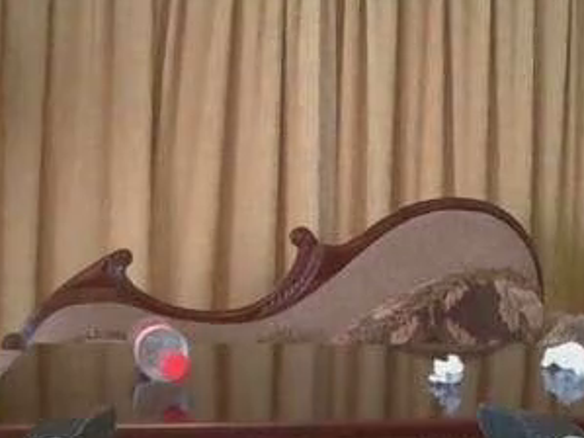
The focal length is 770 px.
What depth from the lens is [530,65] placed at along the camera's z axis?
3138mm

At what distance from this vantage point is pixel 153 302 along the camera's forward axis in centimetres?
231.3

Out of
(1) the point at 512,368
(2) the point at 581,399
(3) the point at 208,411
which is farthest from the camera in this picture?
(1) the point at 512,368

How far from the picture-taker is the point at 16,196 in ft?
9.018

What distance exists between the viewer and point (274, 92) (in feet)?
9.540

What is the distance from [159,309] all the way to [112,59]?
104.3cm

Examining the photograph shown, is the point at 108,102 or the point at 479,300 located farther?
the point at 108,102

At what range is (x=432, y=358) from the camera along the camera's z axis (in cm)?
108.9

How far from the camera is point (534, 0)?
3.165 m

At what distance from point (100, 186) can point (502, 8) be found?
1.739m

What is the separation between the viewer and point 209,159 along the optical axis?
2874 millimetres

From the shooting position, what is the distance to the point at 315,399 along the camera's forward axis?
86.6 cm

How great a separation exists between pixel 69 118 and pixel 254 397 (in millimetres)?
2148

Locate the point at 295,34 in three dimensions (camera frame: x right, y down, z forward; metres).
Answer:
(0.013, -0.699, 2.945)

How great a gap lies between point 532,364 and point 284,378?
366mm

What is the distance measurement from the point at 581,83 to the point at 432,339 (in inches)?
62.09

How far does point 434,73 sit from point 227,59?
82.1 cm

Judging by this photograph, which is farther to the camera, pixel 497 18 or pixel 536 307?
pixel 497 18

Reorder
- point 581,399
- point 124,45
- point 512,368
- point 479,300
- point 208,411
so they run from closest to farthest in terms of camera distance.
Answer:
1. point 208,411
2. point 581,399
3. point 512,368
4. point 479,300
5. point 124,45

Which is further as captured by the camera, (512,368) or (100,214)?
(100,214)

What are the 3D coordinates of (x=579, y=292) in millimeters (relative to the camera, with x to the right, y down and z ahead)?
(1181, 304, 3206)

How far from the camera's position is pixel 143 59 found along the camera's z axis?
281.2 cm

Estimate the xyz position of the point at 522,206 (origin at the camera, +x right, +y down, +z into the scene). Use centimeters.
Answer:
(92.2, -4.9, 312.5)
